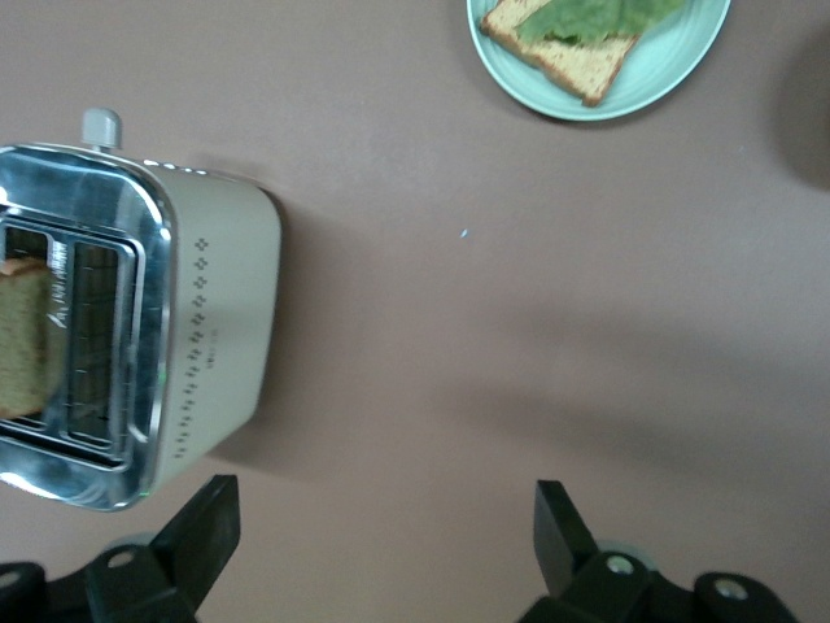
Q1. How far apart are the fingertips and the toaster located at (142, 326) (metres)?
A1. About 0.239 m.

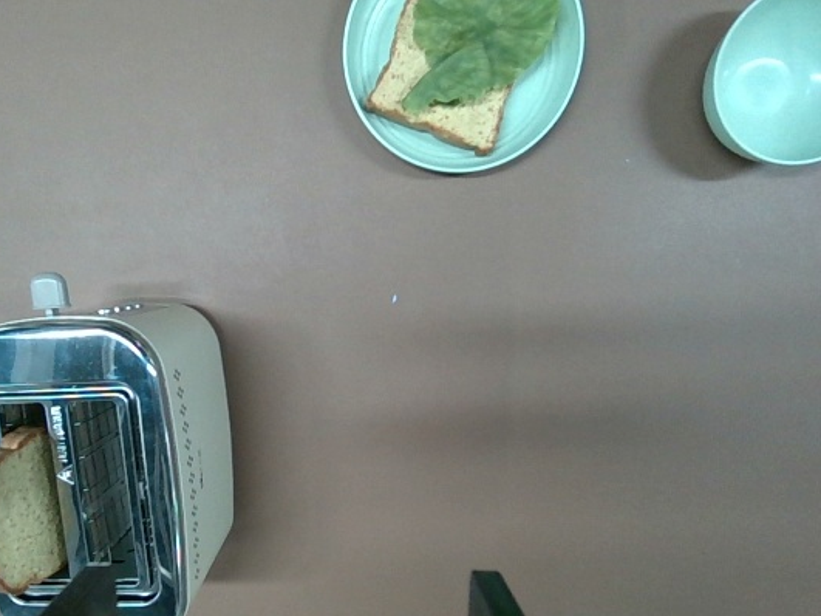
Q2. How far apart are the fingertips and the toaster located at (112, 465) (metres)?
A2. About 0.314 m.

